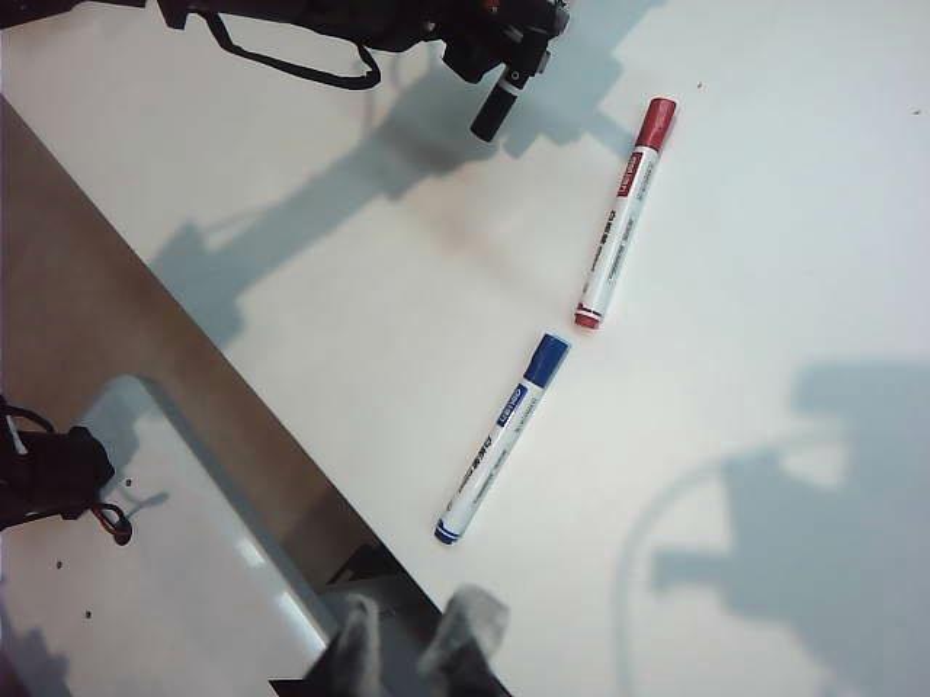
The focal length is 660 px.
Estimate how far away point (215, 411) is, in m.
1.478
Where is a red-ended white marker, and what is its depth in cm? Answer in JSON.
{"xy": [637, 174], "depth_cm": 39.6}
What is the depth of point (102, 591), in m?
0.514
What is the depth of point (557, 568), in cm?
39.3
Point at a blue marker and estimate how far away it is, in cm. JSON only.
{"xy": [550, 352], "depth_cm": 39.9}
